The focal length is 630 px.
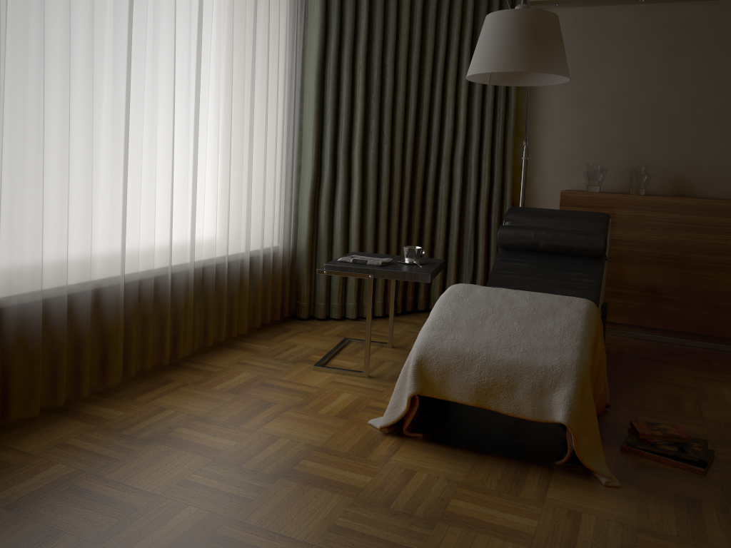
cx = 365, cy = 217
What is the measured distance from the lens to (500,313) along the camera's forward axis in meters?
2.42

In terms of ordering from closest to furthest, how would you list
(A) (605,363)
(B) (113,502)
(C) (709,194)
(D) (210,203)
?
(B) (113,502), (A) (605,363), (D) (210,203), (C) (709,194)

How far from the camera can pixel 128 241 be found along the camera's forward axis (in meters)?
2.69

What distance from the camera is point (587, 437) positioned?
209 centimetres

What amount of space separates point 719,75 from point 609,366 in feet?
6.90

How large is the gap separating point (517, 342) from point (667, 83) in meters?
2.78

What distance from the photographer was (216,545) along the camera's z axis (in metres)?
1.64

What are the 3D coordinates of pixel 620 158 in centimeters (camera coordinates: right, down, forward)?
(175, -40, 433)

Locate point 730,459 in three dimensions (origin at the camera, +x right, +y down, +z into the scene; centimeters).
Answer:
(133, 88, 230)

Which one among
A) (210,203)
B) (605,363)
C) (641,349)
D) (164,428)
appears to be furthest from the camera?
(641,349)

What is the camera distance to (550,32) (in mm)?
2611

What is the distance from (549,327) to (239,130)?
1880mm

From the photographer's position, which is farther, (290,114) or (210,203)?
(290,114)

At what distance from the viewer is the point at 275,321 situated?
12.9ft

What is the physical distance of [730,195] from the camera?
409 centimetres

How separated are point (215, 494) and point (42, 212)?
1.15m

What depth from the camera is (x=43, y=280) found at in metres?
2.31

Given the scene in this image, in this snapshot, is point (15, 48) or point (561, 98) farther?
point (561, 98)

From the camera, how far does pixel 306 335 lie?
366cm

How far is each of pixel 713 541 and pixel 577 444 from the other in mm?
437

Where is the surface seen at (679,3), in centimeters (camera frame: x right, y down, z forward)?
(206, -140, 414)

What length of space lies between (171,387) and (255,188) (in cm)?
123

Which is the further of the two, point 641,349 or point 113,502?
point 641,349
